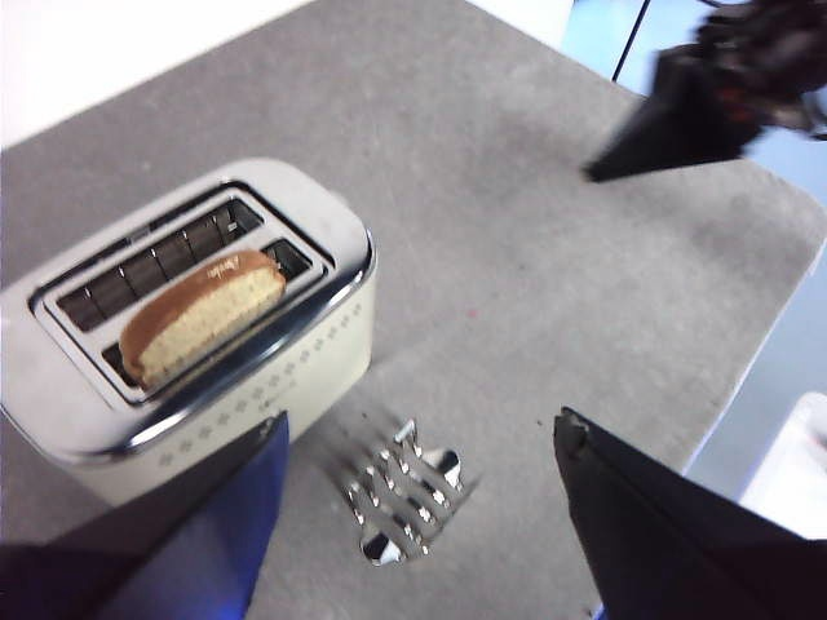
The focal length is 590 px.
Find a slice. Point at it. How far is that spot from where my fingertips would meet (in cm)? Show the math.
Where the fingertips would meet: at (422, 429), depth ≈ 13.3 cm
Slice: at (237, 287), depth ≈ 35.8 cm
Forward = object depth − fingertip depth = 35.8 − 13.3 = 22.5 cm
Right of the fingertips ≈ -11.3 cm
Down from the fingertips ≈ -4.1 cm
Total distance = √(forward² + right² + down²) = √(22.5² + (-11.3)² + (-4.1)²) = 25.5 cm
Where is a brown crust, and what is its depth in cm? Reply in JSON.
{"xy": [168, 306], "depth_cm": 32.8}
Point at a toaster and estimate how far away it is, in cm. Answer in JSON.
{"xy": [122, 435], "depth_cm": 33.8}
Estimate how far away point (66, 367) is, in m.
0.355
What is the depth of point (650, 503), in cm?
9.0
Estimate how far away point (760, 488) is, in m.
0.540
